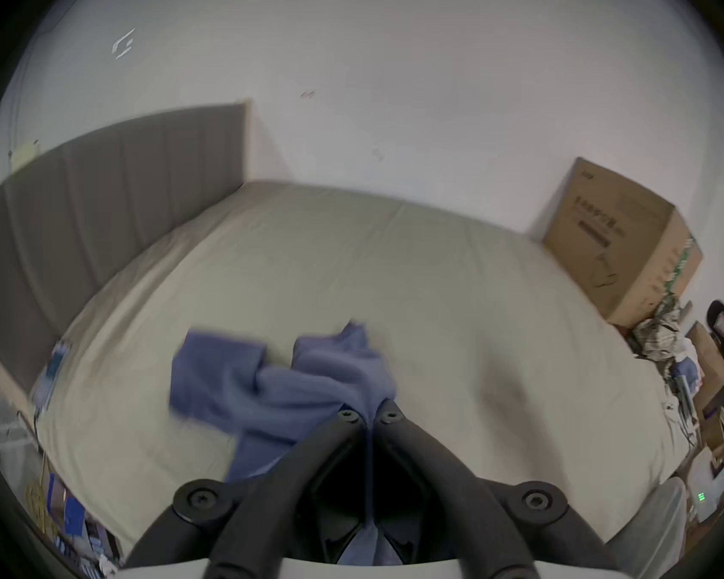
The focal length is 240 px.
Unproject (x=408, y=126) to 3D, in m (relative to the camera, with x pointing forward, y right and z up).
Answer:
(0.817, 0.178, 0.654)

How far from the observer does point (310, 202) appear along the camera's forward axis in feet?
2.663

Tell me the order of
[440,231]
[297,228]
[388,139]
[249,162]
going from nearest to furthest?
[297,228], [440,231], [388,139], [249,162]

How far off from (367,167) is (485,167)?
51.4 cm

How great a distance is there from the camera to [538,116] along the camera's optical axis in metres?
0.667

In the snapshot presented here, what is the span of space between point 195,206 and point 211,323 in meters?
0.550

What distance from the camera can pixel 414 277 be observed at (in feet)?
1.770

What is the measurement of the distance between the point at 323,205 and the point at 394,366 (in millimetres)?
627

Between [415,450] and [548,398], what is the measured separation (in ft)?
1.423

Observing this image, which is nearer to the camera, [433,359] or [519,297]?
[433,359]

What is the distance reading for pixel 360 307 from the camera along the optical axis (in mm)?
438

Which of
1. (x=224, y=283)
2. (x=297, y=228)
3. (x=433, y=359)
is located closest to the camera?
(x=433, y=359)

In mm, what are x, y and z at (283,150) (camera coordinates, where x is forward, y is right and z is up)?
(917, -346, 609)

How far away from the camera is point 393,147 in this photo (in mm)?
880

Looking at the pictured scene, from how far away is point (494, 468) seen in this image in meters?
0.233

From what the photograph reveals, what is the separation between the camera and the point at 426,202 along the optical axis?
1.009 metres

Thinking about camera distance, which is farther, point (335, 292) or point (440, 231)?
point (440, 231)

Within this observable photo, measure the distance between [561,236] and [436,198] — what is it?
64.4cm

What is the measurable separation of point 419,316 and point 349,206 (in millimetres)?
532

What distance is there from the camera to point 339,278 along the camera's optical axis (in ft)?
1.626

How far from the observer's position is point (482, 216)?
1008mm

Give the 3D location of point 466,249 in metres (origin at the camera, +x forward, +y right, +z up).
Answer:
(0.711, 0.329, 0.128)

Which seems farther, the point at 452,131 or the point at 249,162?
the point at 249,162
